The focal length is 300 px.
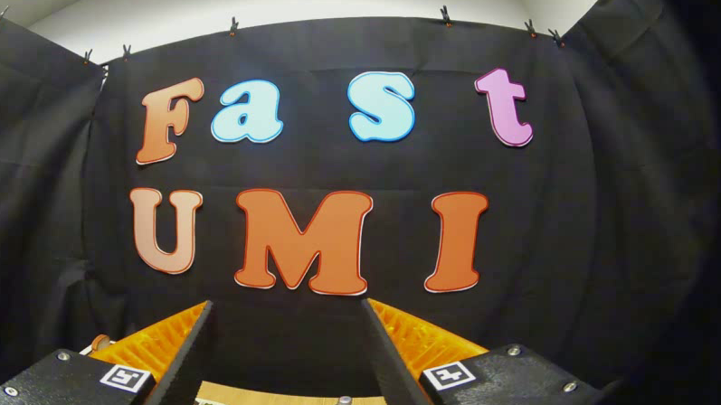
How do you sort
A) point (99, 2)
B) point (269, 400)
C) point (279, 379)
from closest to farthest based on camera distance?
point (269, 400) < point (279, 379) < point (99, 2)

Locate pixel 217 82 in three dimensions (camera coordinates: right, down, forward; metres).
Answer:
(-0.417, -0.419, 0.752)

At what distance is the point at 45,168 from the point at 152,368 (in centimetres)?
106.9

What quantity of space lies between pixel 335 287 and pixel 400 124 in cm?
47.6

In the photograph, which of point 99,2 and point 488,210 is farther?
point 99,2

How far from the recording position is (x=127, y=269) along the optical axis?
717 millimetres

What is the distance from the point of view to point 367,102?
71.6 cm

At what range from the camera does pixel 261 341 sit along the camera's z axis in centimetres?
68.9

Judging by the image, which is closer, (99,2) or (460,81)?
(460,81)

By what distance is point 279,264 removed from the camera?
68.9 cm

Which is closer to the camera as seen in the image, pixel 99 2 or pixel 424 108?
pixel 424 108

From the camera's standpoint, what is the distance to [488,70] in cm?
73.7

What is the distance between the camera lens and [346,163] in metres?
0.701

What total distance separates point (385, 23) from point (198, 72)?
0.634m

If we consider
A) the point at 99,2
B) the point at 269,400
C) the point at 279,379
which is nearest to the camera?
the point at 269,400

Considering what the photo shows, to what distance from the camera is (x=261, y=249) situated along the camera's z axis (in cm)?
69.3

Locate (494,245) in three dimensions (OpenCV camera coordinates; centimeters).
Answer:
(34.1, 12.5, 68.7)

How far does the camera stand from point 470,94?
0.716 m

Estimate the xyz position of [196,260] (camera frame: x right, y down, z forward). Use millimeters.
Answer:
(-434, 192, 705)

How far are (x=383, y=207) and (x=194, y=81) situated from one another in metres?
0.724

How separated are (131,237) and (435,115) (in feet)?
3.214

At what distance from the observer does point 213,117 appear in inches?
28.81

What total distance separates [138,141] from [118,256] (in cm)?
45.3
